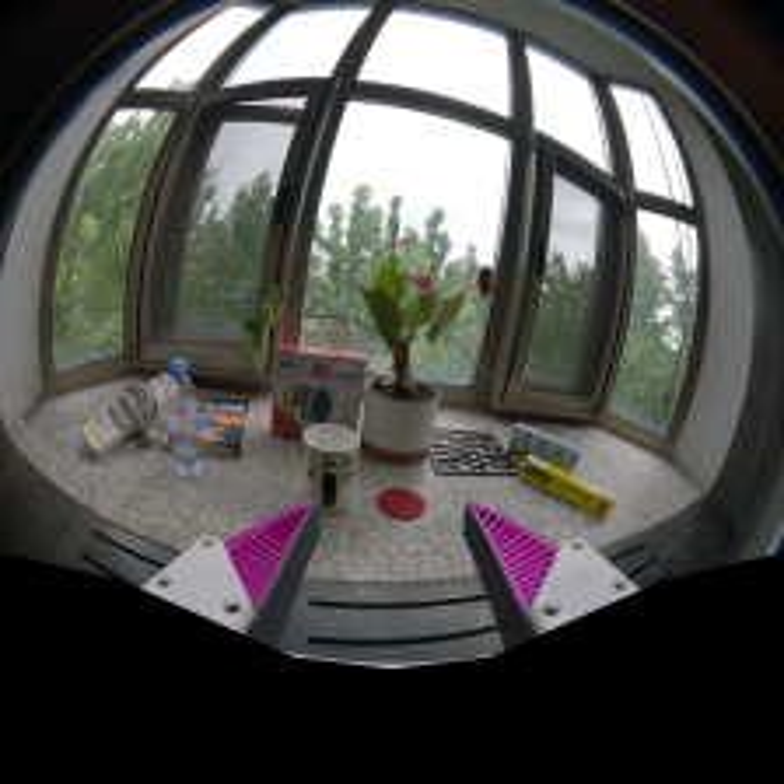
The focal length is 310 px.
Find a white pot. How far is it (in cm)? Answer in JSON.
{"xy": [400, 414], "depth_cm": 62.8}
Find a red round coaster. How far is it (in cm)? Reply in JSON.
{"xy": [404, 505], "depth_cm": 52.9}
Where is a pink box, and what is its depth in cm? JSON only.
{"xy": [316, 386], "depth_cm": 66.5}
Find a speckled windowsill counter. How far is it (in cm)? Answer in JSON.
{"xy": [141, 484], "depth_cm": 39.2}
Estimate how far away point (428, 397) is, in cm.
72.9
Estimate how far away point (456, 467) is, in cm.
68.9
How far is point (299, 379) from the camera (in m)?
0.657
